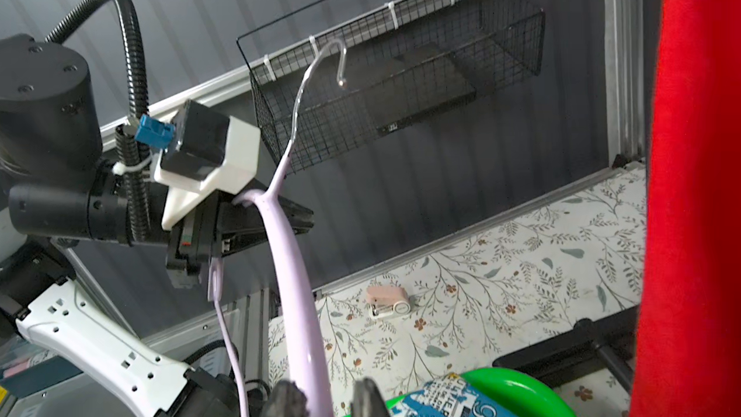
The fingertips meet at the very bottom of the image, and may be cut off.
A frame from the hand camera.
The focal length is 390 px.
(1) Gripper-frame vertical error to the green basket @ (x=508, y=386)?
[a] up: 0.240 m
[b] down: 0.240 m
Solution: [b] down: 0.240 m
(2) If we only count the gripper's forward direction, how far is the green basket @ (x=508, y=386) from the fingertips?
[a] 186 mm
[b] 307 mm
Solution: [a] 186 mm
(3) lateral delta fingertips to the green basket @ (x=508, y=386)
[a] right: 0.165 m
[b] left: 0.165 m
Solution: [a] right: 0.165 m
